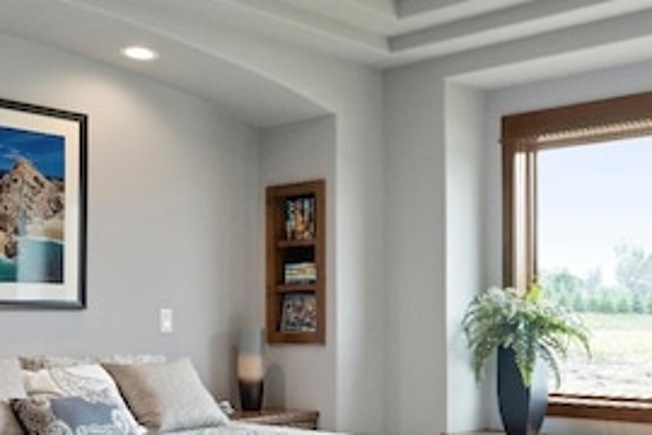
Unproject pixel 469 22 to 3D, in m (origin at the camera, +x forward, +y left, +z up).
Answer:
(5.16, -0.75, 1.01)

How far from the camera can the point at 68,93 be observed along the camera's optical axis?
492 cm

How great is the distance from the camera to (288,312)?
5731 mm

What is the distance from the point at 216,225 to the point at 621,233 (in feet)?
7.63

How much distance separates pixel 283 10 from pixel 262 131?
47.5 inches

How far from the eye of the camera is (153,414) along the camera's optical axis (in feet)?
13.4

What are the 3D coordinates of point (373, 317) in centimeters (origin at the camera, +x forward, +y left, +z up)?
(567, -28, -60)

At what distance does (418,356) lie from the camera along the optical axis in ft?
18.1

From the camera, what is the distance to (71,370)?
4.05 m

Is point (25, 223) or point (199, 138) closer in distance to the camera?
point (25, 223)

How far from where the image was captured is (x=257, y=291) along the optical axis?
5794 millimetres

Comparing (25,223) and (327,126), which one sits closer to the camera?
(25,223)

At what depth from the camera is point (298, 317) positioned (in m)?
5.67

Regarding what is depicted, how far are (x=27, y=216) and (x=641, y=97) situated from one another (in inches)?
128

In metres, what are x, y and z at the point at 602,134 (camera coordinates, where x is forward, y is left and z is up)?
(5.45, -1.55, 0.46)

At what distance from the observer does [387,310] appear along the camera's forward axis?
5.72 metres

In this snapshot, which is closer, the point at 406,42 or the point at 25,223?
the point at 25,223

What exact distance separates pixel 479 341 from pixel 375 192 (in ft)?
3.71

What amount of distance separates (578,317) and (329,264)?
1.47 m

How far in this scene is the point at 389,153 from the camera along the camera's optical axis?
5803 mm

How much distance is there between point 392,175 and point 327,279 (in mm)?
780
